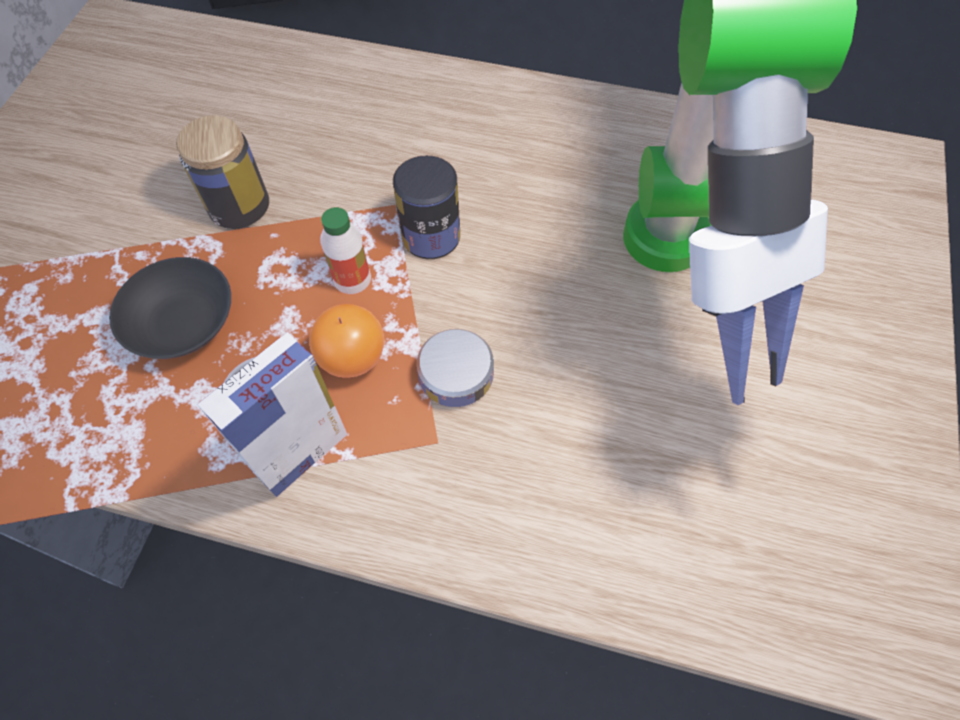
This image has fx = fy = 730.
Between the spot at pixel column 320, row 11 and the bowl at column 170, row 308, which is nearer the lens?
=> The bowl at column 170, row 308
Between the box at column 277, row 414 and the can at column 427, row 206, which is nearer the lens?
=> The box
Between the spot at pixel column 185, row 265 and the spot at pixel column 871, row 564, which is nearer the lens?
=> The spot at pixel column 871, row 564
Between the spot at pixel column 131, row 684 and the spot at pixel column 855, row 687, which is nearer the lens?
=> The spot at pixel column 855, row 687
